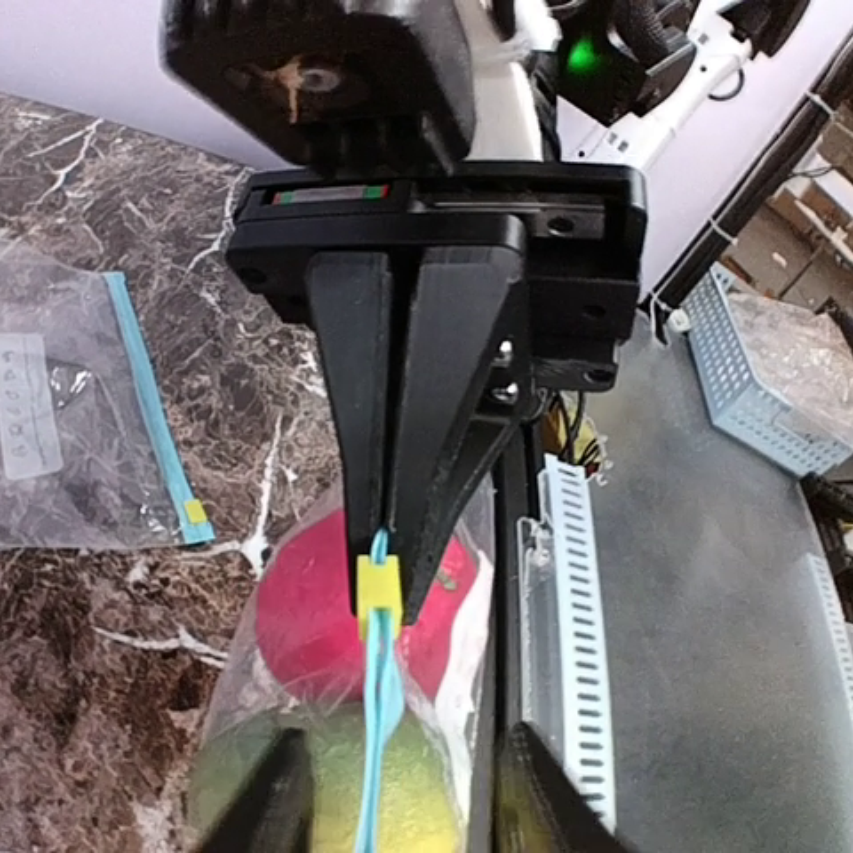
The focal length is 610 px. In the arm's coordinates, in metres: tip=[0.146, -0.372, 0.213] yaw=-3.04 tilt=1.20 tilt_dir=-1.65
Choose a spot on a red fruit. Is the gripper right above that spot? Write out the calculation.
Red fruit: at (308, 638)
Going straight down, the gripper lands at: (335, 783)
Error right in the image ≈ -0.001 m
Error up in the image ≈ 0.046 m
Image right, in the arm's axes = (cos(yaw), sin(yaw)) = (cos(-3.04), sin(-3.04)) = (-0.995, -0.101)
Image up, in the arm's axes = (-sin(yaw), cos(yaw)) = (0.101, -0.995)
Move = error right * image right + error up * image up = -0.001 * (-0.995, -0.101) + 0.046 * (0.101, -0.995) = (0.006, -0.046) m
New position = tip + move = (0.146, -0.372) + (0.006, -0.046) = (0.152, -0.418) m
Distance to move = sqrt(0.006^2 + (-0.046)^2) = 0.046 m
Lined up (within 0.02 m)? 0.046 >= 0.02, so no
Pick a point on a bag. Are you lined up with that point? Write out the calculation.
Bag: at (20, 434)
Going straight down, the gripper lands at: (335, 783)
Error right in the image ≈ -0.149 m
Error up in the image ≈ 0.181 m
Image right, in the arm's axes = (cos(yaw), sin(yaw)) = (cos(-3.04), sin(-3.04)) = (-0.995, -0.101)
Image up, in the arm's axes = (-sin(yaw), cos(yaw)) = (0.101, -0.995)
Move = error right * image right + error up * image up = -0.149 * (-0.995, -0.101) + 0.181 * (0.101, -0.995) = (0.167, -0.165) m
New position = tip + move = (0.146, -0.372) + (0.167, -0.165) = (0.313, -0.537) m
Distance to move = sqrt(0.167^2 + (-0.165)^2) = 0.235 m
Lined up (within 0.02 m)? 0.235 >= 0.02, so no
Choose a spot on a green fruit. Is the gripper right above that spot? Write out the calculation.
Green fruit: at (418, 821)
Going straight down, the gripper lands at: (335, 783)
Error right in the image ≈ 0.019 m
Error up in the image ≈ -0.008 m
Image right, in the arm's axes = (cos(yaw), sin(yaw)) = (cos(-3.04), sin(-3.04)) = (-0.995, -0.101)
Image up, in the arm's axes = (-sin(yaw), cos(yaw)) = (0.101, -0.995)
Move = error right * image right + error up * image up = 0.019 * (-0.995, -0.101) + (-0.008) * (0.101, -0.995) = (-0.020, 0.006) m
New position = tip + move = (0.146, -0.372) + (-0.020, 0.006) = (0.126, -0.366) m
Distance to move = sqrt((-0.020)^2 + 0.006^2) = 0.021 m
Lined up (within 0.02 m)? 0.021 >= 0.02, so no
